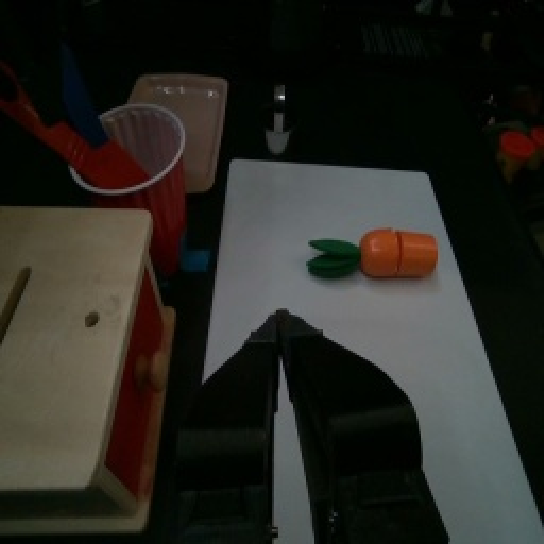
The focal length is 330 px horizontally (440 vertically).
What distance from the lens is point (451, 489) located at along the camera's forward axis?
11.26 inches

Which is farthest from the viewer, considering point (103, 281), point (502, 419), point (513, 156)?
point (513, 156)

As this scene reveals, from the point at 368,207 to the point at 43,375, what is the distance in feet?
1.226

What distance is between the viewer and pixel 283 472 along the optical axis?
28.8 cm

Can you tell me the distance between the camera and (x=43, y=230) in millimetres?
266

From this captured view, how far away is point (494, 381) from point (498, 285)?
0.100 metres

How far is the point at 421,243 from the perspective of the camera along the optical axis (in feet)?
1.150

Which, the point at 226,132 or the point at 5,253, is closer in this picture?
the point at 5,253

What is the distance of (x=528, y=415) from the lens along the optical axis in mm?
319

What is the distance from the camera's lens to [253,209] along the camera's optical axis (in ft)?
1.411

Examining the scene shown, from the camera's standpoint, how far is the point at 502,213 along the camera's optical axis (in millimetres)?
445

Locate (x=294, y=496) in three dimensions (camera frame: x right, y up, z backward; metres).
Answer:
(0.018, -0.141, -0.280)

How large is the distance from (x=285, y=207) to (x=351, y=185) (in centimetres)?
9.7

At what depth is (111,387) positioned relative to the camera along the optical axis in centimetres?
20.6

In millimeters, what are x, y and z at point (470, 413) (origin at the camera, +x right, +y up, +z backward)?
(190, -100, -317)

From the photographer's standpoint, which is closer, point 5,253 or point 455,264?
point 5,253

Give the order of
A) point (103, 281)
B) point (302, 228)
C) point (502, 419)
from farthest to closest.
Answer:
point (302, 228) → point (502, 419) → point (103, 281)

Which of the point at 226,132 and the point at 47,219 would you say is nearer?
the point at 47,219

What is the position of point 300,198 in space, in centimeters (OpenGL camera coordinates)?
(3.6, 7.5, -44.1)

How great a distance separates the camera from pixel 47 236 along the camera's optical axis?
0.263 meters

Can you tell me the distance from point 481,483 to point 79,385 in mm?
326

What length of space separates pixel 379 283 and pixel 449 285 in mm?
83

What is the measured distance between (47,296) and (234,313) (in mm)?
173
